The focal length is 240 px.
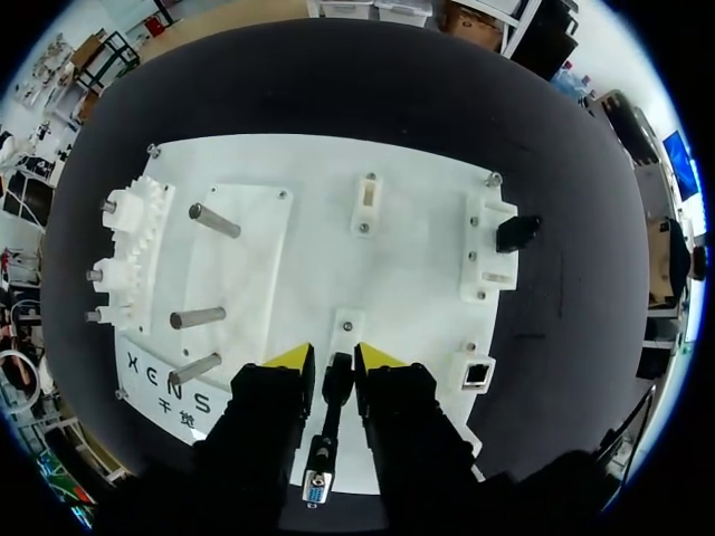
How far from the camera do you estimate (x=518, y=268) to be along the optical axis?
0.14 m

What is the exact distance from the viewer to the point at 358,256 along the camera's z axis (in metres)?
0.13

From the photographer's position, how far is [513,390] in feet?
0.42

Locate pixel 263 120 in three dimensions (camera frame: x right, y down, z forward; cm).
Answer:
(-6.4, -11.1, 15.5)

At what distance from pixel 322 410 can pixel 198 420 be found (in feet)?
0.32

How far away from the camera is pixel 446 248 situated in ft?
0.43

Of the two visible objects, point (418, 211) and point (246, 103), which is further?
point (246, 103)

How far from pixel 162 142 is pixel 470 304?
0.29 m

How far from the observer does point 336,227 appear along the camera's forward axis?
0.443 feet

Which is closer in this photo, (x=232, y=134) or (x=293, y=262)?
(x=293, y=262)

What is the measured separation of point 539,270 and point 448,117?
0.14m

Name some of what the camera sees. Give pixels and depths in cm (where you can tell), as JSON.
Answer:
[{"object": "white gear rack", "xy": [121, 257]}, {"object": "small white socket block", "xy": [365, 201], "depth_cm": 12.3}, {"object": "black plug", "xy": [516, 233], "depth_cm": 9.1}, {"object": "white bracket", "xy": [491, 257], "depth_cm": 11.0}, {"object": "network socket", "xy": [477, 374], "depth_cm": 10.6}]

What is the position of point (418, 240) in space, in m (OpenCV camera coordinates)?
(0.043, -0.012, 0.133)

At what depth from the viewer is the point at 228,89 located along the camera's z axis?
0.530 feet

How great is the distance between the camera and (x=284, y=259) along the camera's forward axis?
0.13 meters

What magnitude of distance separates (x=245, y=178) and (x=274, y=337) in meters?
0.10

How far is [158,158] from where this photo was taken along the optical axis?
0.15m
